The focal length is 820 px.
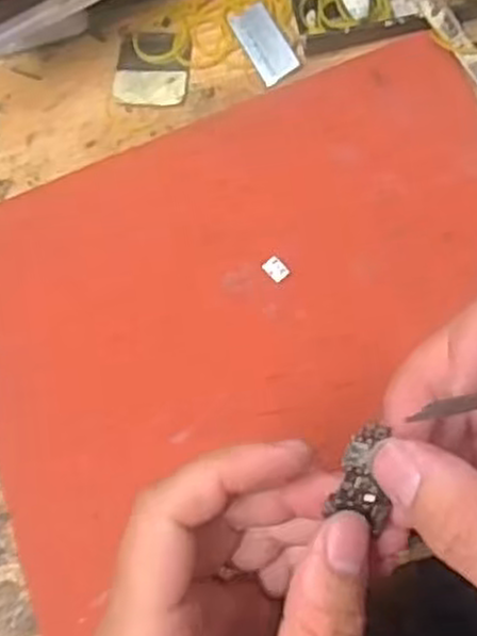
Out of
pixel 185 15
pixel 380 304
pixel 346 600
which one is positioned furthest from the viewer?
pixel 185 15

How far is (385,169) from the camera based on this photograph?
1.179 feet

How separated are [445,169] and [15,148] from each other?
204mm

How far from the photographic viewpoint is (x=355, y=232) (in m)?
0.36

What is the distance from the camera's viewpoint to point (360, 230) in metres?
0.35

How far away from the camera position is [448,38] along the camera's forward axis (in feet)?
1.17

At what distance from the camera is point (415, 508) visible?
21.8 centimetres

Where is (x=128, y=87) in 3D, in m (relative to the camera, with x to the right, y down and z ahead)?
(-0.052, -0.110, 0.395)

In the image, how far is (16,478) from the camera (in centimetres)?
35.0

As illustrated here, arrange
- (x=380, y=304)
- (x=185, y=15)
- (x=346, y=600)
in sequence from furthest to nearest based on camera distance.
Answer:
(x=185, y=15), (x=380, y=304), (x=346, y=600)

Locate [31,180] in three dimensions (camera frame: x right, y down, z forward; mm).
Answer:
(-98, -65, 394)

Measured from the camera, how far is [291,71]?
15.12 inches

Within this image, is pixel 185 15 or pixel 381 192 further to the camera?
pixel 185 15

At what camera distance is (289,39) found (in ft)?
1.26

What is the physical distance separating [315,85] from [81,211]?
4.83 inches

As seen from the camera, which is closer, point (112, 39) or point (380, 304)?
point (380, 304)

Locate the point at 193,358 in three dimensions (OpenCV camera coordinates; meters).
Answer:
(-0.019, 0.017, 0.352)

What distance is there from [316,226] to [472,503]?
17.7 cm

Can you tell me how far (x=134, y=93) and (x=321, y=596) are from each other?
0.26m

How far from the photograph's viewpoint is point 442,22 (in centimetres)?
35.9

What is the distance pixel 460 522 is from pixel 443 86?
0.716 feet

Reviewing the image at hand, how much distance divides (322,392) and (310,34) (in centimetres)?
16.7
